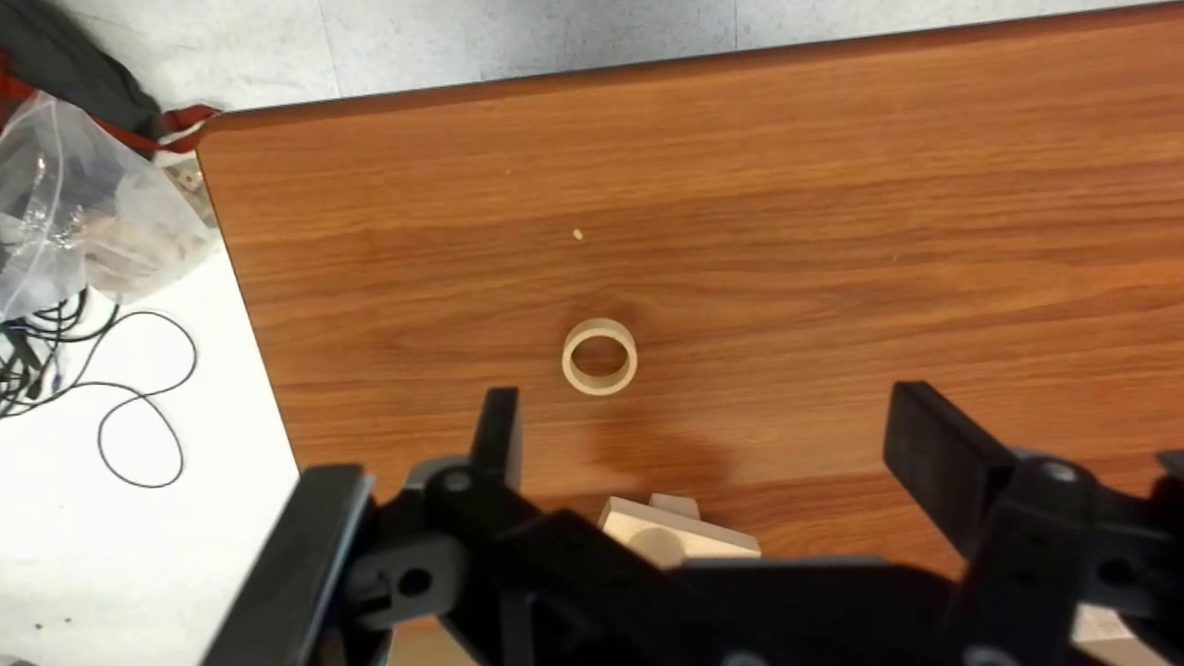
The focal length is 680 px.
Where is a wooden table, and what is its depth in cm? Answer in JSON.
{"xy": [786, 231], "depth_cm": 35.2}
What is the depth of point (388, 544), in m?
0.11
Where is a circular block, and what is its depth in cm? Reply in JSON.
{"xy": [600, 386], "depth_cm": 37.8}
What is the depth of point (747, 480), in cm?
41.3
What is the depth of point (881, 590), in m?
0.09
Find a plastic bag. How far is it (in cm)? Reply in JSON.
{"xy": [101, 221], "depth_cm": 84.4}
